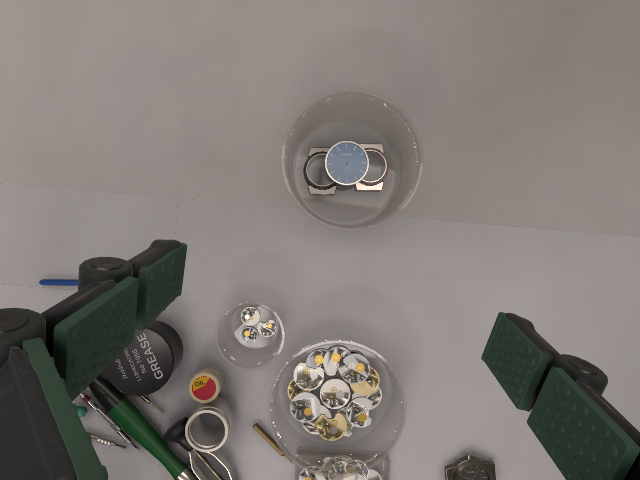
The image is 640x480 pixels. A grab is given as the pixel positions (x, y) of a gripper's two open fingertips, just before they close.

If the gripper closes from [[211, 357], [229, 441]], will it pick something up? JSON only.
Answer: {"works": true}

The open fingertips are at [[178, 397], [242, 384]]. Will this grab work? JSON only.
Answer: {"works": true}

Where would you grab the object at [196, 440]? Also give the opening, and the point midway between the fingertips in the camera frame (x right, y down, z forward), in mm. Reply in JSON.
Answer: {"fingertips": [[181, 432], [242, 379]], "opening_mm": 72, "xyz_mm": [-97, 149, 340]}

